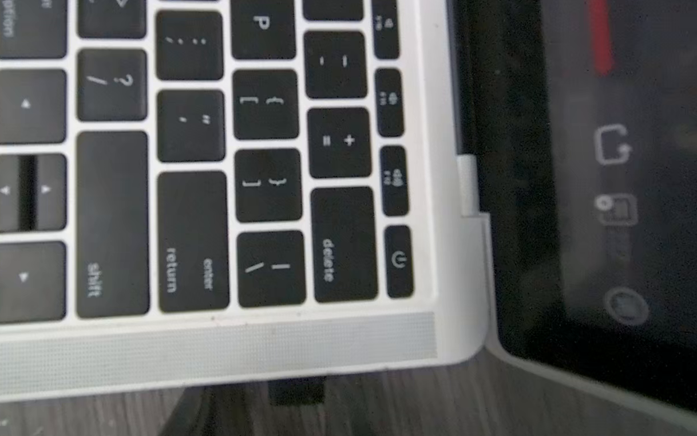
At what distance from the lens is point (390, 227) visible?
0.325 ft

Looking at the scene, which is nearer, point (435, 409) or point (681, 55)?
point (681, 55)

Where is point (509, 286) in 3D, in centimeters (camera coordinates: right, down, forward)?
(3.4, 1.4, 9.6)

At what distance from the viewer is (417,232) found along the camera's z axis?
10.0 cm

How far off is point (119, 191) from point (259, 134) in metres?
0.035

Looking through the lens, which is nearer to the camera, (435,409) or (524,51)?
(524,51)

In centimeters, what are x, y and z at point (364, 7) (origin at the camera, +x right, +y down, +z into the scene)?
(0.4, -4.9, 9.4)

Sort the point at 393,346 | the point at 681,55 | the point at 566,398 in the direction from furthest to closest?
the point at 566,398 → the point at 393,346 → the point at 681,55

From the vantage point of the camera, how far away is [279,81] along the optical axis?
3.55 inches

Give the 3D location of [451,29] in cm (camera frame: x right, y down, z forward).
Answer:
(2.4, -4.3, 9.6)

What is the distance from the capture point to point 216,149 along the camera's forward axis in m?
0.086

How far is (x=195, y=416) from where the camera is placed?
0.079 meters

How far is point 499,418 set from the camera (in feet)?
0.388

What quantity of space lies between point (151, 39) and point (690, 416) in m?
0.119

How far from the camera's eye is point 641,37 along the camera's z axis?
0.077 m

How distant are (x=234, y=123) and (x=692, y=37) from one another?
8.4cm

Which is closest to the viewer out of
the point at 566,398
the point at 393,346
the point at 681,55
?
the point at 681,55

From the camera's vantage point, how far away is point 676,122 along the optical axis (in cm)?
7.5

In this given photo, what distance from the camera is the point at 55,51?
7.3cm

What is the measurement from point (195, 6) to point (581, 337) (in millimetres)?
106

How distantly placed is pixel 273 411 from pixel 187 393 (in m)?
0.022

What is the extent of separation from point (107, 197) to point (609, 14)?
0.108m
